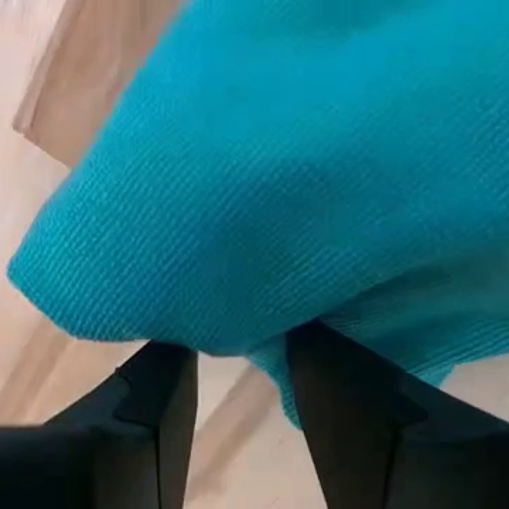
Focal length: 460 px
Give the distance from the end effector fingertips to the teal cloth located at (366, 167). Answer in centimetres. 4.9 cm.
